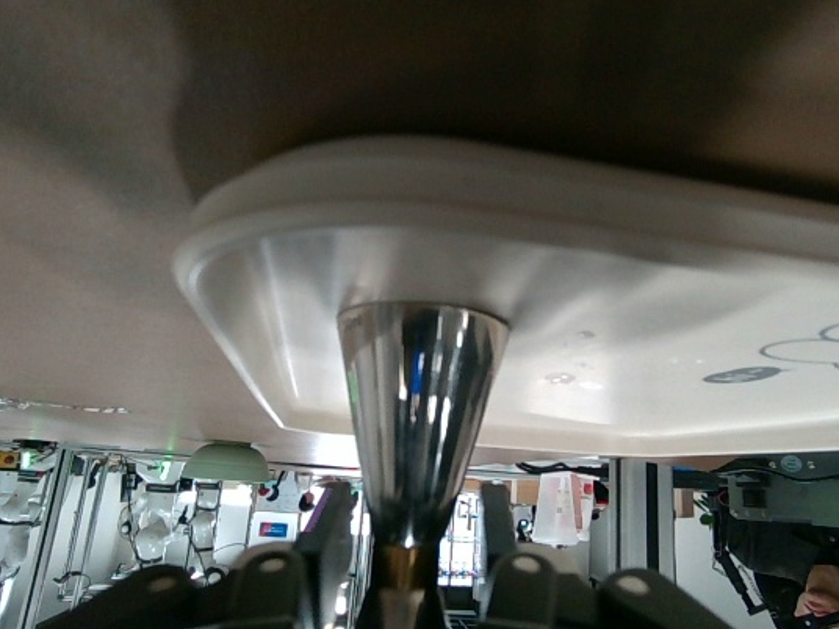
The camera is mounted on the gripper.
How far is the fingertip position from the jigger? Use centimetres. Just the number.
7.0
